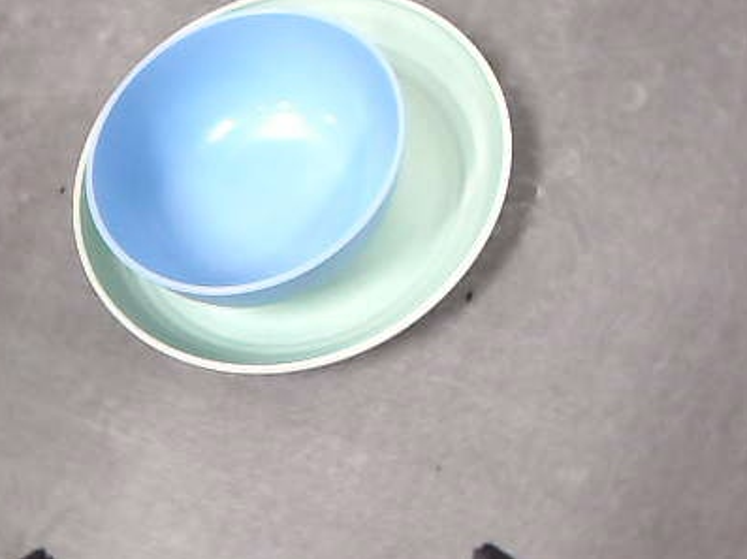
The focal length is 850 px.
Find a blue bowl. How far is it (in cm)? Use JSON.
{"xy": [249, 149], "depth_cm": 41.7}
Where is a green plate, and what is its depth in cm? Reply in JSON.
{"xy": [420, 251], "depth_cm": 37.4}
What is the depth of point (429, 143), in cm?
39.1
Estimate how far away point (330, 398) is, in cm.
36.3
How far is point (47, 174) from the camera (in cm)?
44.7
